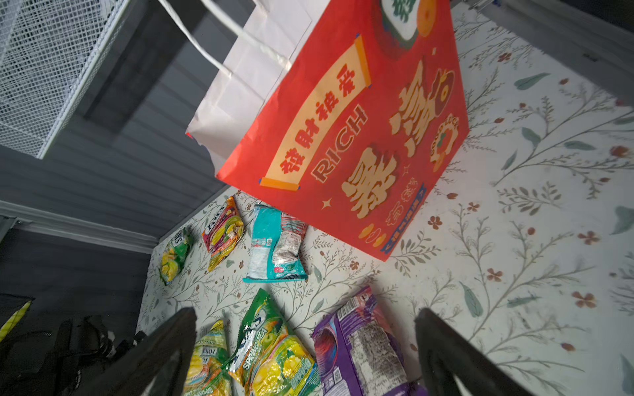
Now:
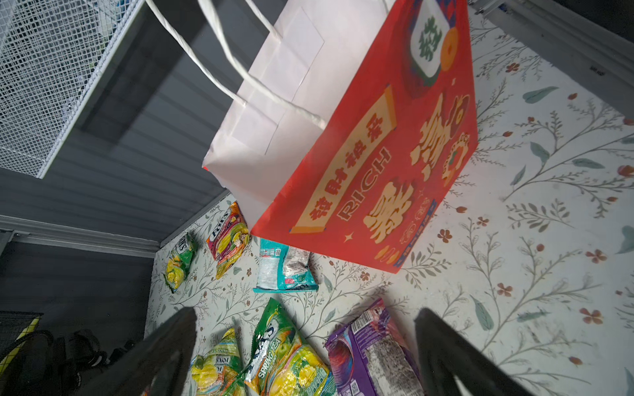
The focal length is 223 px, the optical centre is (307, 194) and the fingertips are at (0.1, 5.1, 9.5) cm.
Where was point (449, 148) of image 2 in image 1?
[436, 128]
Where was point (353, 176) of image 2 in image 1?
[326, 131]
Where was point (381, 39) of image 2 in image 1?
out of view
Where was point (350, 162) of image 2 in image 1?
[321, 115]
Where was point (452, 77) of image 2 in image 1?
[431, 45]
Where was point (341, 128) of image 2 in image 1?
[308, 72]
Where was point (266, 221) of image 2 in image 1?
[233, 166]
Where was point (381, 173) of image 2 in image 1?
[357, 135]
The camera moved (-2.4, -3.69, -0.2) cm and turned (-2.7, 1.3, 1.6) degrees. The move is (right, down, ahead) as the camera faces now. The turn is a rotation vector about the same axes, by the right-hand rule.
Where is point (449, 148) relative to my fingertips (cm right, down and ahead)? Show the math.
Same point in image 1: (436, 128)
Lens distortion: small
Corrected for the turn = (436, 128) rotated by (2.7, -1.3, -1.6) degrees = (429, 114)
Parallax in y = 114 - 148 = -34 px
Pixels from centre = 114 - 194 = -80 px
Depth = (focal length * move down - pixels from centre * move ahead) / parallax = (223 * (-3.69) - (-80) * (-0.2)) / (-34) = (-822.87 - 16) / (-34) = -838.87 / (-34) = 24.7 cm
Right of the camera ~ 15.9 cm
Down from the camera ~ -4.7 cm
From the fingertips = (right, down, depth) - fingertips = (15.9, -4.7, 24.7) - (0.1, 5.1, 9.5) = (15.8, -9.8, 15.2) cm
If I closed now, would that point be between the fingertips? no
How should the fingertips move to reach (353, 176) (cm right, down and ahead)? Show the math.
Same point in image 1: (326, 131)
Lens distortion: small
Corrected for the turn = (326, 131) rotated by (2.7, -1.3, -1.6) degrees = (319, 119)
Parallax in y = 119 - 176 = -57 px
Pixels from centre = 119 - 194 = -75 px
Depth = (focal length * move down - pixels from centre * move ahead) / parallax = (223 * (-3.69) - (-75) * (-0.2)) / (-57) = (-822.87 - 15) / (-57) = -837.87 / (-57) = 14.7 cm
Right of the camera = (x - centre x) * depth / focal length = (353 - 307) * 14.7 / 223 = 3.0 cm
Down from the camera = (y - centre y) * depth / focal length = (176 - 194) * 14.7 / 223 = -1.2 cm
From the fingertips = (right, down, depth) - fingertips = (3.0, -1.2, 14.7) - (0.1, 5.1, 9.5) = (2.9, -6.3, 5.2) cm
If I closed now, would that point be between the fingertips? no
